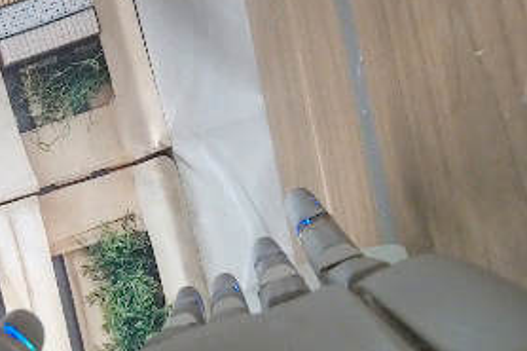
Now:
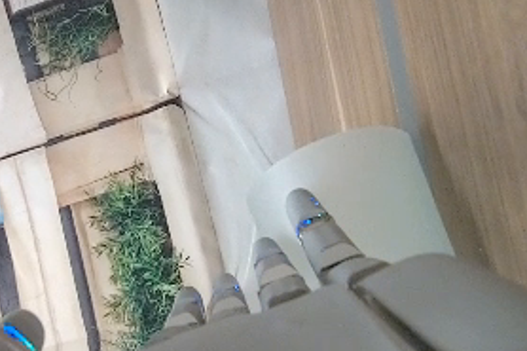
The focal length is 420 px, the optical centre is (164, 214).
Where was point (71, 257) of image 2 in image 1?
[63, 305]
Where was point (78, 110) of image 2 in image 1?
[71, 160]
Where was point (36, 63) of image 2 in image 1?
[29, 114]
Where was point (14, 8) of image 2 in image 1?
[6, 60]
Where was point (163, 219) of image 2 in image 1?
[155, 268]
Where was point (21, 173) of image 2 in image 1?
[14, 221]
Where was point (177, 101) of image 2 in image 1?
[168, 152]
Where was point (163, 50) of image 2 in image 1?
[154, 102]
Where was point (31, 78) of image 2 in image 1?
[23, 129]
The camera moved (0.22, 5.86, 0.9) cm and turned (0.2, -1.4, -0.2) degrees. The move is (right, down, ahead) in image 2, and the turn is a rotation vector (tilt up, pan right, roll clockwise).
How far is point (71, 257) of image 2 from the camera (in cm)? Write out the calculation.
In image 1: (63, 305)
Lens distortion: small, but non-square pixels can throw off triangulation
Depth ≈ 52.8 cm
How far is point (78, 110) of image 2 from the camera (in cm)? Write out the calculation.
In image 1: (71, 160)
Lens distortion: small, but non-square pixels can throw off triangulation
Depth ≈ 52.9 cm
